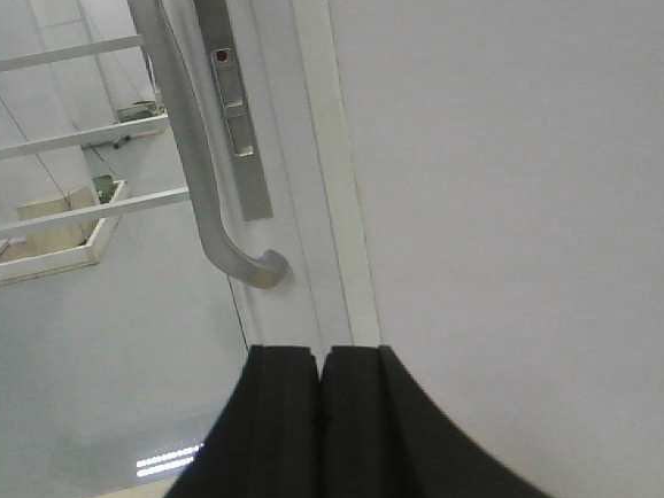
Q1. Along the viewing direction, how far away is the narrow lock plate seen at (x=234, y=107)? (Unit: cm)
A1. I'd estimate 46.1 centimeters.

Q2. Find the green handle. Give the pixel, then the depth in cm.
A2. I can't find the green handle in this picture.

